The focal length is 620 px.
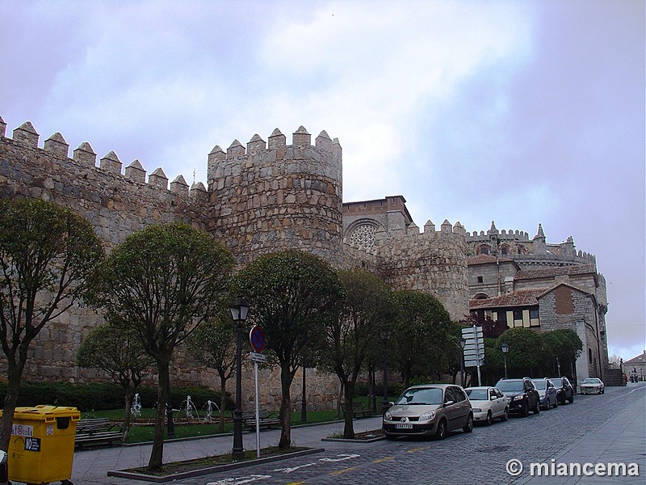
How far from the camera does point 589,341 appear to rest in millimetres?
54719

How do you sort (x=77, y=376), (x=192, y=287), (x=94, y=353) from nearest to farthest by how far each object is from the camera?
(x=192, y=287) → (x=94, y=353) → (x=77, y=376)

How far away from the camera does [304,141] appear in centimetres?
2391

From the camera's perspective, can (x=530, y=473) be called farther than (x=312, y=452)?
No

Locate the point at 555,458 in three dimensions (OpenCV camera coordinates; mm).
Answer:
(4092, 3807, 10930)

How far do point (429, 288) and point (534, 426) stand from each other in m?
15.8

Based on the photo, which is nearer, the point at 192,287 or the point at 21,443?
the point at 21,443

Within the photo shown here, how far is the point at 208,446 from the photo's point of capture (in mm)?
13945

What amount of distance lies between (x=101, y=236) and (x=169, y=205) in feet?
11.4

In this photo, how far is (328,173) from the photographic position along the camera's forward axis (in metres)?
24.3

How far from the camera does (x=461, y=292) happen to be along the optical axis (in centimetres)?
3478

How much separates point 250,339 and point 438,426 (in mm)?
5950

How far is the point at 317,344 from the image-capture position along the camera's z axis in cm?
1375

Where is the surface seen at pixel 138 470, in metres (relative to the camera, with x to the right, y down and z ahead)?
(-3.01, 3.73, 10.13)

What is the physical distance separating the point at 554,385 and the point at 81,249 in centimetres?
2554

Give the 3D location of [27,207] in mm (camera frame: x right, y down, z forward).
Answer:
(-4772, -566, 10000)

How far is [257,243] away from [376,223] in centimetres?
3825

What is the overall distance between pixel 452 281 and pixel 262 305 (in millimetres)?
22595

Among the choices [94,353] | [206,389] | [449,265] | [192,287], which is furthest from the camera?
[449,265]

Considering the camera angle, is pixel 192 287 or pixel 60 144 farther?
pixel 60 144

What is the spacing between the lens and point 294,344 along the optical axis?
13.9 metres

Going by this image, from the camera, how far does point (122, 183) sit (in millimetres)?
21125

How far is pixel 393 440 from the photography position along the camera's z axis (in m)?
15.6
